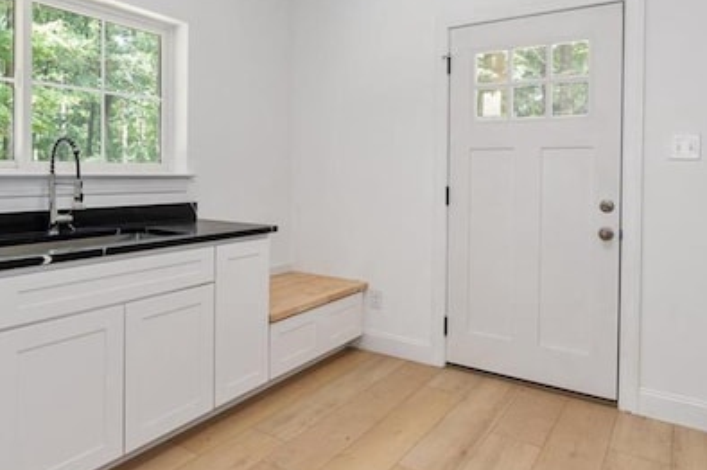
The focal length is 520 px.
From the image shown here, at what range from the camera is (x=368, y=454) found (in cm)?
229

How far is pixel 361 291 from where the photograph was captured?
342cm

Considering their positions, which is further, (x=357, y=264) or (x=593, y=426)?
(x=357, y=264)

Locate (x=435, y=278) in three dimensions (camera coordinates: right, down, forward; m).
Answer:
(0.49, 0.25, 3.22)

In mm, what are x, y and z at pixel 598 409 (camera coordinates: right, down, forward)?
(1208, 853, 2752)

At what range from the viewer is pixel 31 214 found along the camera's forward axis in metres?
2.23

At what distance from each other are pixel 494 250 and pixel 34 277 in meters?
2.28

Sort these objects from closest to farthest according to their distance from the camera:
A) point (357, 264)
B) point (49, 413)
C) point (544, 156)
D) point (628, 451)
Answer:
point (49, 413)
point (628, 451)
point (544, 156)
point (357, 264)

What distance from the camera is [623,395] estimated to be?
2.74 meters

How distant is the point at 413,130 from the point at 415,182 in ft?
1.06

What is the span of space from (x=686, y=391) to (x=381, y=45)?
246 cm

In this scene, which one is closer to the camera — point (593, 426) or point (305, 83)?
point (593, 426)

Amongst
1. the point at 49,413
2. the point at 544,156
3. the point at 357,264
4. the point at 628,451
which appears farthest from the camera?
the point at 357,264

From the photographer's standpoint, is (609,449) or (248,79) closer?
(609,449)

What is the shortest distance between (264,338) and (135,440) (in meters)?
0.79

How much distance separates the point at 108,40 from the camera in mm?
2582

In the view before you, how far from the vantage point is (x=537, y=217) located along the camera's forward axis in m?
2.88

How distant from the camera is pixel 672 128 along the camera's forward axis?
251 cm

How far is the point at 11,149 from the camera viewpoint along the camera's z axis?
2.23 metres

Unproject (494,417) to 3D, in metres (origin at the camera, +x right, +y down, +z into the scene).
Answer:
(0.67, 0.87, 2.66)

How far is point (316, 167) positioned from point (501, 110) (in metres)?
1.30

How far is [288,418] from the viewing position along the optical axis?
8.47ft

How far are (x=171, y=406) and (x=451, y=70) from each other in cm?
230
